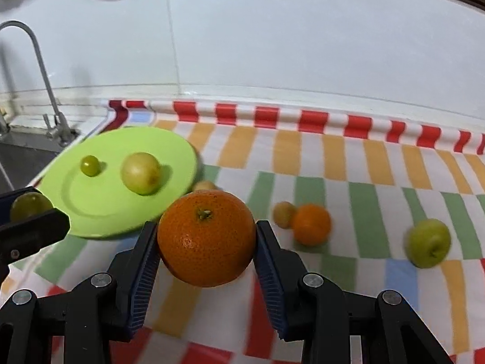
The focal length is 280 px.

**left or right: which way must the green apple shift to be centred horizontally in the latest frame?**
left

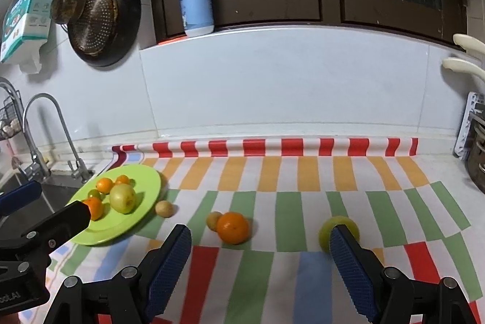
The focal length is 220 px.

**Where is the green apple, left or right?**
left

